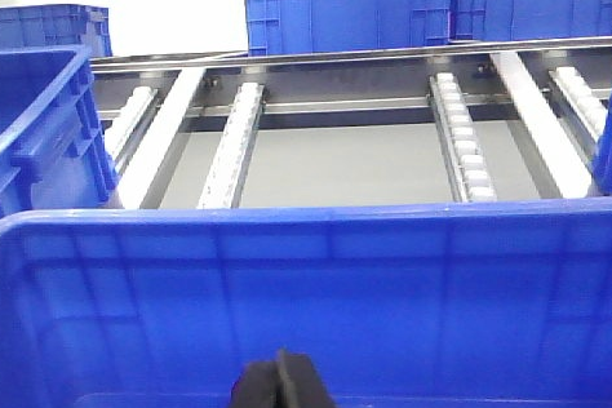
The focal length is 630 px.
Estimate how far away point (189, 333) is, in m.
0.443
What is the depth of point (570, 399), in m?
0.443
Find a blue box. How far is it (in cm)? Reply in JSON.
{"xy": [375, 9], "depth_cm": 134.5}
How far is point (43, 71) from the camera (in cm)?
69.8
